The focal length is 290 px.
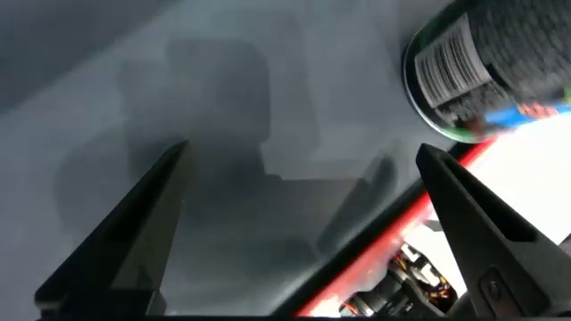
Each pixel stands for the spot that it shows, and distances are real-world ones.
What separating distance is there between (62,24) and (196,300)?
139 mm

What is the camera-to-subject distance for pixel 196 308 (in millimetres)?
127

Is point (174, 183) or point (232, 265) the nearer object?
point (174, 183)

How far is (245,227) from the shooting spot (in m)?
0.131

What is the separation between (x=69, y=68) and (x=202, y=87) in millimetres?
60

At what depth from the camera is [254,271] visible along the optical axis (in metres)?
0.131

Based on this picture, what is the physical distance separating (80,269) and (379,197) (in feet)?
0.384

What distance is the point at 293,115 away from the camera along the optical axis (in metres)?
0.136

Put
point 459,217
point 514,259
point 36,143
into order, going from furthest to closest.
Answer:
point 36,143
point 459,217
point 514,259

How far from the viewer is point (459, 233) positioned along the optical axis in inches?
3.79

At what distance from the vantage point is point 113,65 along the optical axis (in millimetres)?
133

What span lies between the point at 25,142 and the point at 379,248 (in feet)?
0.538

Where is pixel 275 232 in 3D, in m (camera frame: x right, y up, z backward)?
(-0.003, -0.030, -0.133)

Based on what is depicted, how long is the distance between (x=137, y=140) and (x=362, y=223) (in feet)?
0.358

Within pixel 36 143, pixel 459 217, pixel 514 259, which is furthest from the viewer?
pixel 36 143

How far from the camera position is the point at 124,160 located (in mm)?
128

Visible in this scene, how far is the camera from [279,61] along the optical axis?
139 mm

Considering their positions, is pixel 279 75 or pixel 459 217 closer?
pixel 459 217

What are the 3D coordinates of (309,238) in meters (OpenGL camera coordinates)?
(0.012, -0.033, -0.134)

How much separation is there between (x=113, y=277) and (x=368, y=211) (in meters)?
0.106

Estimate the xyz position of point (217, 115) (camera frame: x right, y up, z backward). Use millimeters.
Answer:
(-30, 23, -134)

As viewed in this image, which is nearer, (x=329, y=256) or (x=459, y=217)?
(x=459, y=217)

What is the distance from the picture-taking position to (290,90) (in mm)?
138
